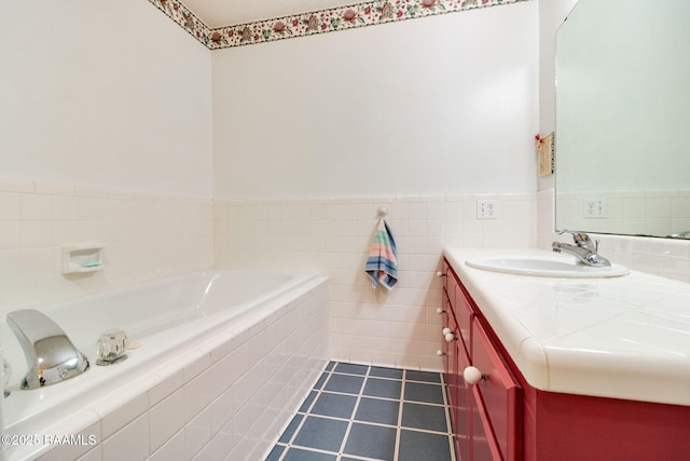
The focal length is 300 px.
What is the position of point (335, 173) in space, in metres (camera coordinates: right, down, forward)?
(-0.06, -0.39, 2.05)

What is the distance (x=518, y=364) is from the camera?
1.36ft

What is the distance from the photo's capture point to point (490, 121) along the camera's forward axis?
184 cm

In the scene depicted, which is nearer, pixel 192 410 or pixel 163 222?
pixel 192 410

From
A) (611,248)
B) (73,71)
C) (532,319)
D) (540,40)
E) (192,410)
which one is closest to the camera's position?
(532,319)

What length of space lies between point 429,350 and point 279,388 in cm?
105

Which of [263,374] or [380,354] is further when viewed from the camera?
[380,354]

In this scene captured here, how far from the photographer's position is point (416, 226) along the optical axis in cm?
193

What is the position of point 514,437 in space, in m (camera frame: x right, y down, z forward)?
(0.25, 0.30, 0.43)

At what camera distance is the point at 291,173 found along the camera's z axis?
83.7 inches

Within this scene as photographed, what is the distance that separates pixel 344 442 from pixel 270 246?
1311mm

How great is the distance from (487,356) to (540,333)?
0.73ft

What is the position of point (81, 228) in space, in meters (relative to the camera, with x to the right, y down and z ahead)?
(-1.24, -0.01, 1.40)

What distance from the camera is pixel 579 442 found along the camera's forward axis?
0.37 metres

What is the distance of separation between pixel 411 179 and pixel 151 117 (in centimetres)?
164

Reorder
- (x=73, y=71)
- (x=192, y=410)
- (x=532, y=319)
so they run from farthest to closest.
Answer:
1. (x=73, y=71)
2. (x=192, y=410)
3. (x=532, y=319)

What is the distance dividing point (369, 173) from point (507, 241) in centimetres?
96

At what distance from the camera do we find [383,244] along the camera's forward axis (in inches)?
74.2

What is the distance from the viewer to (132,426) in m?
0.64

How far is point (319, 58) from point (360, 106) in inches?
18.0

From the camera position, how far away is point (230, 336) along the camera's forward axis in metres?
0.97

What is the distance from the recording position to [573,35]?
139 centimetres

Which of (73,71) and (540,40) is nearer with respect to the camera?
(73,71)
